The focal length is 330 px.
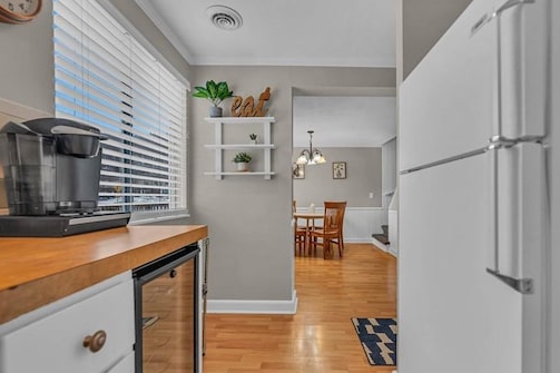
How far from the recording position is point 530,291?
669 mm

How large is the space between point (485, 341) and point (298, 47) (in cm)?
270

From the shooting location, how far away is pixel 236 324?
2.79 meters

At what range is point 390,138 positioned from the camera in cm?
695

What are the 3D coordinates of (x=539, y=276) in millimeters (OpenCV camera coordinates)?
(560, 195, 673)

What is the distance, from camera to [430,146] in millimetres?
1231

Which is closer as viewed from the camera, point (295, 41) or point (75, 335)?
point (75, 335)

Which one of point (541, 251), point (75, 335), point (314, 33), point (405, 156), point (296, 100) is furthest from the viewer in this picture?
point (296, 100)

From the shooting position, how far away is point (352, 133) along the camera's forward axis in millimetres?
6601

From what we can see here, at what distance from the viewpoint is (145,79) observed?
7.83 ft

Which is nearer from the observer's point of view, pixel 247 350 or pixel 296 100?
pixel 247 350

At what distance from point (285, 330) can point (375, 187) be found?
5989 millimetres

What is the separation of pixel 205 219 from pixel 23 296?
9.05 ft

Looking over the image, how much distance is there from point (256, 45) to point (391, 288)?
304 centimetres

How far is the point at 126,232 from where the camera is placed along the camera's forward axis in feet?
3.70

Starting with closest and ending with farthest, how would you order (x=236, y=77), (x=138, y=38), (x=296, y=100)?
(x=138, y=38) < (x=236, y=77) < (x=296, y=100)

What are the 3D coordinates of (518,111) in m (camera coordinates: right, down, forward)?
(0.52, -0.16, 0.69)

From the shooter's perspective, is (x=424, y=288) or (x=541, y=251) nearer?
(x=541, y=251)

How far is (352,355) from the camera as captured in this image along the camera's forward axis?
2.20 meters

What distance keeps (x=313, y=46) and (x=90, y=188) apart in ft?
7.47

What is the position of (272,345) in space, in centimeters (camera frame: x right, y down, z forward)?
(-5, 118, 238)

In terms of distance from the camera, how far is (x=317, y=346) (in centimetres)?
235

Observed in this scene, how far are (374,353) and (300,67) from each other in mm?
2522
